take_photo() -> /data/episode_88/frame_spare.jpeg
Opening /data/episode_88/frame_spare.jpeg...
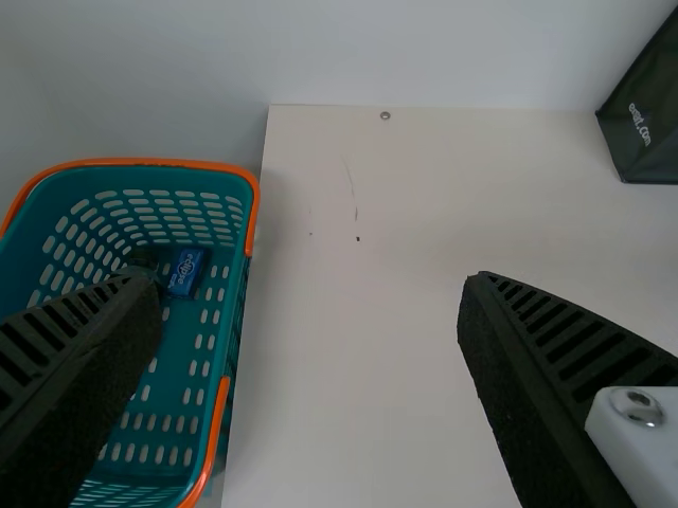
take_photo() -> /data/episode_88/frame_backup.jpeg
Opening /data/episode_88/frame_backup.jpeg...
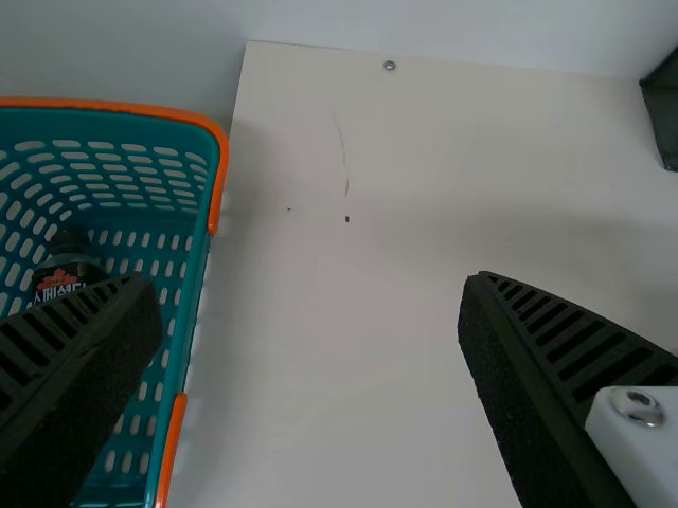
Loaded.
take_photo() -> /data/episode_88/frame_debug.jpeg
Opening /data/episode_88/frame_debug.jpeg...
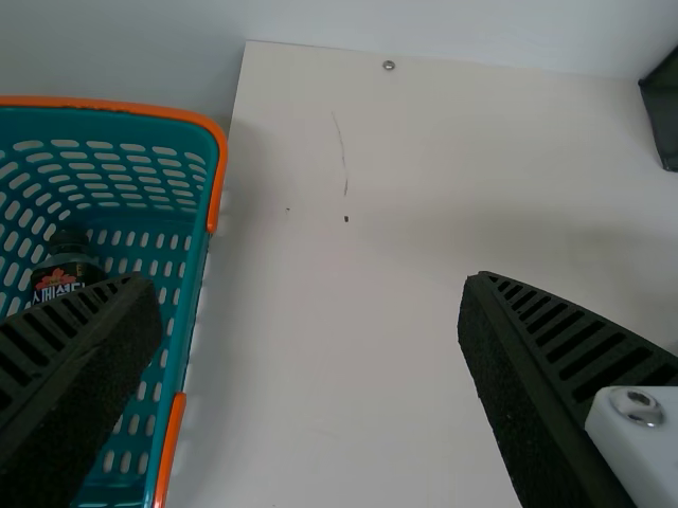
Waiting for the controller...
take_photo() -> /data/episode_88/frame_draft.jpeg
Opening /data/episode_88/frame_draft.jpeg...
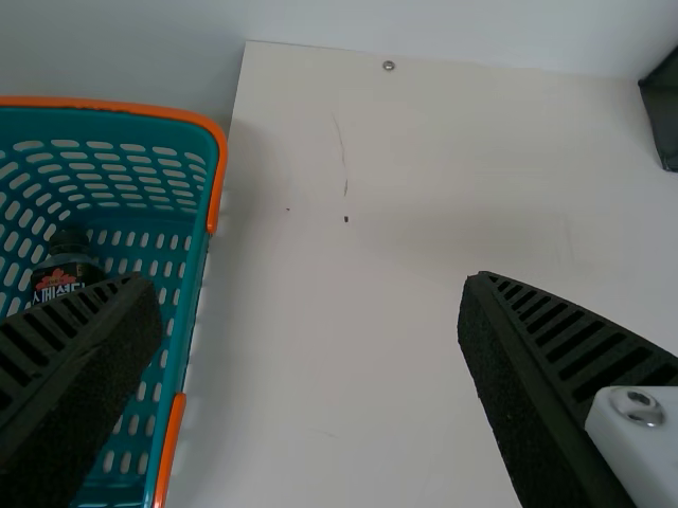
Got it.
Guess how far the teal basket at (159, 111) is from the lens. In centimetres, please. 37.9
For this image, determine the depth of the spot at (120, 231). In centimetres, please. 53.1
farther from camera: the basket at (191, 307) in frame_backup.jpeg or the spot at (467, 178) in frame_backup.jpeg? spot at (467, 178) in frame_backup.jpeg
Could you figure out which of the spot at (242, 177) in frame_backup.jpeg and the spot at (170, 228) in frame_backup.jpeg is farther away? spot at (170, 228) in frame_backup.jpeg
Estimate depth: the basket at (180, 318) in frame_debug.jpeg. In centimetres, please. 32.0
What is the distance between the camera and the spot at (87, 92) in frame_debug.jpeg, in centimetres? 57.9
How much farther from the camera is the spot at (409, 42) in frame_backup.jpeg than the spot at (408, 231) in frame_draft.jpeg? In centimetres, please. 6.7
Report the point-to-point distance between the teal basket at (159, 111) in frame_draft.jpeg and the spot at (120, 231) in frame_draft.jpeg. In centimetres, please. 21.9
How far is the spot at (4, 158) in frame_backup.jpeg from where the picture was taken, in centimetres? 41.0
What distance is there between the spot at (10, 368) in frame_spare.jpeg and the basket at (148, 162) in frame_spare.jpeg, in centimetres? 45.9
